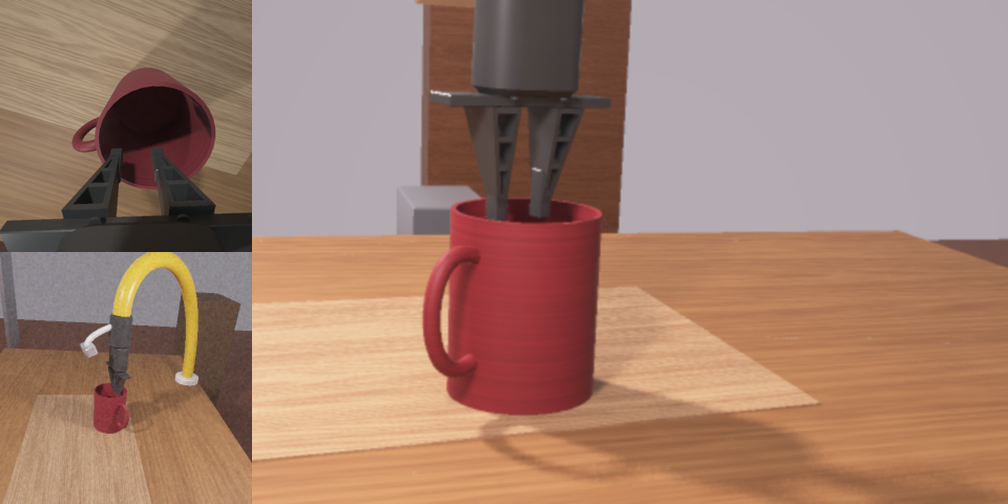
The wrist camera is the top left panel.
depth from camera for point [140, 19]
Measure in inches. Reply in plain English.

From the viewpoint of this photo, point [140, 19] is 7.8 inches away.

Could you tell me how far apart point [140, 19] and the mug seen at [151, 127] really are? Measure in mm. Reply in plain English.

A string stretched from point [140, 19] to the mug seen at [151, 127] would measure 131 millimeters.

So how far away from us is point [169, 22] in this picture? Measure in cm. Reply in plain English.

Point [169, 22] lies at roughly 19.8 centimeters from the camera.

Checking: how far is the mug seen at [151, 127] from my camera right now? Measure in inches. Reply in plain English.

The estimated depth of the mug seen at [151, 127] from the camera is 9.6 inches.

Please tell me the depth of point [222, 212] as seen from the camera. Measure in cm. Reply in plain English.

From the lens, point [222, 212] is about 30.5 centimeters away.

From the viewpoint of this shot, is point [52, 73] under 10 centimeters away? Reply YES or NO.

NO

